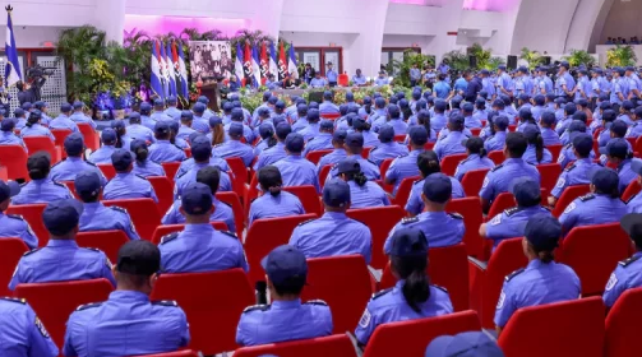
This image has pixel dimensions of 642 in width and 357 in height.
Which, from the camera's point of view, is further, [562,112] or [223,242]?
[562,112]

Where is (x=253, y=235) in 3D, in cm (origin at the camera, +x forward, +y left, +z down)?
(521, 47, 40)

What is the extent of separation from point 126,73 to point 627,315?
58.5ft

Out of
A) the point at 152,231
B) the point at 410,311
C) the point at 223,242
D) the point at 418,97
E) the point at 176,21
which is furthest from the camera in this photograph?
the point at 176,21

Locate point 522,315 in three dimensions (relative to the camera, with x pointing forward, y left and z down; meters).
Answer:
(3.03, -0.85, 0.58)

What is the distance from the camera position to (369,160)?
8.70 meters

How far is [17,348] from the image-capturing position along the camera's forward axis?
3.11 metres

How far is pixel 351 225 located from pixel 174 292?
4.31 ft

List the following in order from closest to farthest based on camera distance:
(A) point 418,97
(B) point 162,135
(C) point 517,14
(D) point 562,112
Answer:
(B) point 162,135 < (D) point 562,112 < (A) point 418,97 < (C) point 517,14

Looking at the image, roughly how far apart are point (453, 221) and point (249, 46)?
1829 cm

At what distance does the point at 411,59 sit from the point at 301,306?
2369 cm

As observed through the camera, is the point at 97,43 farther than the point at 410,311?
Yes

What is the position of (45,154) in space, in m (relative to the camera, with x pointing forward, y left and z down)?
(6.27, 2.27, -0.19)

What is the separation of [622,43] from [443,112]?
28.9 m

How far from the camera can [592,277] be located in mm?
4745

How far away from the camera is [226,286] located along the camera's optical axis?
390cm

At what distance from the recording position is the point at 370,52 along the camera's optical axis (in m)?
27.2

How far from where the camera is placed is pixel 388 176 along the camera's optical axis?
7377mm

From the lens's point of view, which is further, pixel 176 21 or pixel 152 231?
pixel 176 21

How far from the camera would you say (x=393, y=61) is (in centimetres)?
2753

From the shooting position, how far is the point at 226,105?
12.1 m

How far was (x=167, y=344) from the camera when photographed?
126 inches

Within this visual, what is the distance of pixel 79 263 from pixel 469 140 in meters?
4.47
